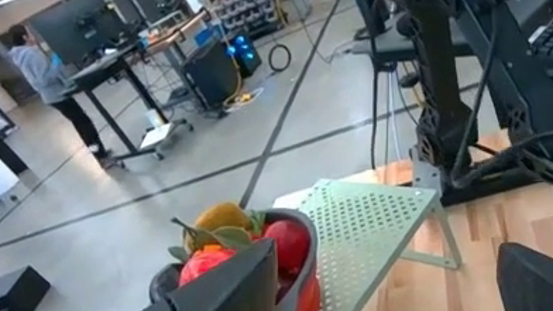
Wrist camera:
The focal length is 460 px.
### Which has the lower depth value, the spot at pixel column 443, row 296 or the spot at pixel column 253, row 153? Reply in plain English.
Of the spot at pixel column 253, row 153 and the spot at pixel column 443, row 296, the one nearer the lens is the spot at pixel column 443, row 296.

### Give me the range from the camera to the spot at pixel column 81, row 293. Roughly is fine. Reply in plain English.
The estimated depth of the spot at pixel column 81, row 293 from the camera is 10 feet.

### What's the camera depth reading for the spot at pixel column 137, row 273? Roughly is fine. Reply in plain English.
The camera depth at the spot at pixel column 137, row 273 is 10 feet.

